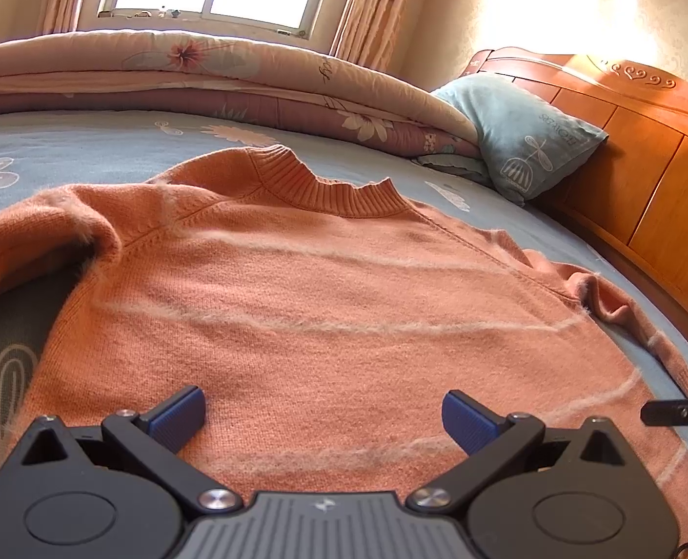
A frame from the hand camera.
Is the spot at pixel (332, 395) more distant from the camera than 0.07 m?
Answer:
yes
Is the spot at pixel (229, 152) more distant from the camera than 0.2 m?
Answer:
yes
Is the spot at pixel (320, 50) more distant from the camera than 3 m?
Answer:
no
